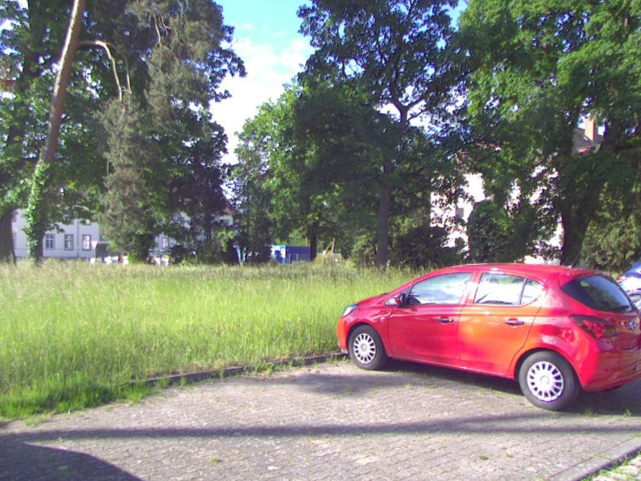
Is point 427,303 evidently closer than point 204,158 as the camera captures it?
Yes

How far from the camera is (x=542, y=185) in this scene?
1432 inches

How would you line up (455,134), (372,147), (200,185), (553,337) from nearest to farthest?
(553,337) < (372,147) < (455,134) < (200,185)

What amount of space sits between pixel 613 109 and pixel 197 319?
28839 millimetres

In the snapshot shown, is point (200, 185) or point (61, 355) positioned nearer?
point (61, 355)

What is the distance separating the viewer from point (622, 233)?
51.8 metres

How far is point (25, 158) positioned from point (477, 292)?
26146mm

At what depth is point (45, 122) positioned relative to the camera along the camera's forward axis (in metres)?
25.4

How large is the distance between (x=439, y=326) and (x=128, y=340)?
12.6 ft

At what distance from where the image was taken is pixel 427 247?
3925cm

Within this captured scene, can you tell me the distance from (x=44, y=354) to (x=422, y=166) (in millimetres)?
27682

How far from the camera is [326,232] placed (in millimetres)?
55151

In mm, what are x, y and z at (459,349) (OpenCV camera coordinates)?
(1633, 1245, 7317)

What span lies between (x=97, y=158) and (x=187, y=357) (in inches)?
859

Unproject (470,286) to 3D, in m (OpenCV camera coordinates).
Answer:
(1.77, 0.53, 7.37)

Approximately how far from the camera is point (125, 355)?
23.5 feet

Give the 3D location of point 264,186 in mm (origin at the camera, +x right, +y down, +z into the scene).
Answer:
(-4725, -4293, 50866)

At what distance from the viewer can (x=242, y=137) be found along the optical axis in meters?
53.6

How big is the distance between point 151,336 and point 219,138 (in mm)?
52664

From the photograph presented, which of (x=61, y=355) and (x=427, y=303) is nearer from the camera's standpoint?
(x=61, y=355)

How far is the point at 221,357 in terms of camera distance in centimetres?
792

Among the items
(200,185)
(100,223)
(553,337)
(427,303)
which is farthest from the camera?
(200,185)

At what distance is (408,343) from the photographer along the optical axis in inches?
308
